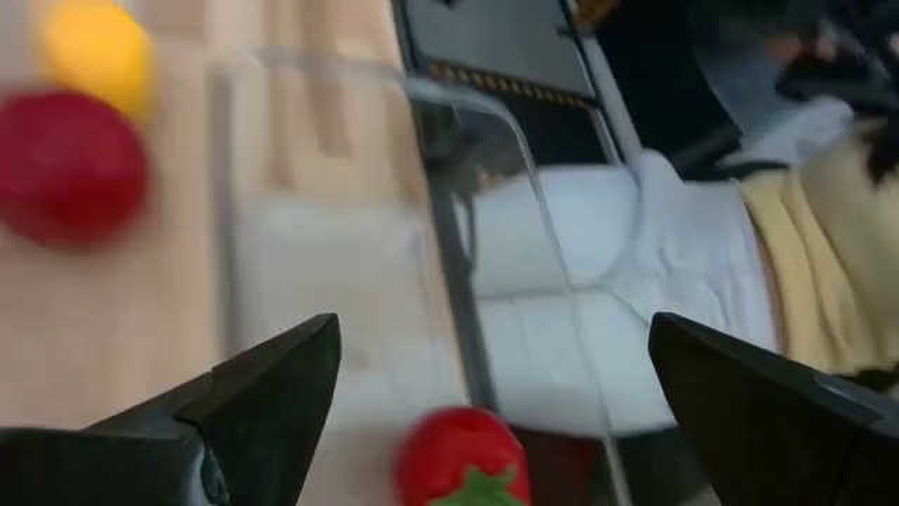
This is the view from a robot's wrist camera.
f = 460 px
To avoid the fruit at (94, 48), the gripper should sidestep right.
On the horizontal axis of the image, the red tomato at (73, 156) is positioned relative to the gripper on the left.
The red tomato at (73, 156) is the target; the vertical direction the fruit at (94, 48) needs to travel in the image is down.
